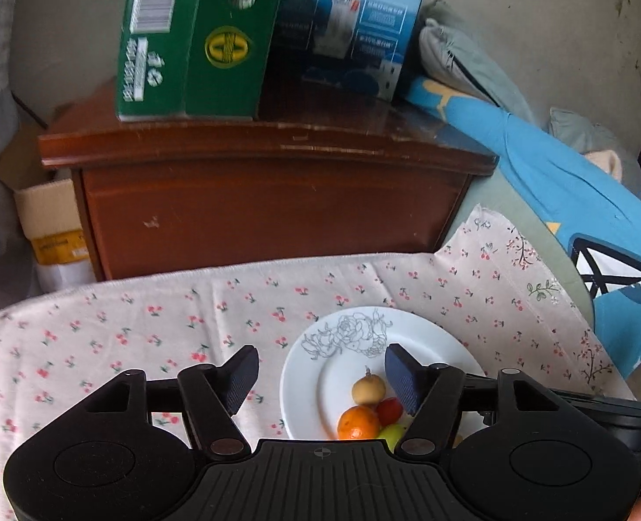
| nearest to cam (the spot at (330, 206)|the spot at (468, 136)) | The spot at (330, 206) |
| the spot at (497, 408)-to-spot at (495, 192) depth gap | 30.7 centimeters |
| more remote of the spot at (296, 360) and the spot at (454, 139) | The spot at (454, 139) |
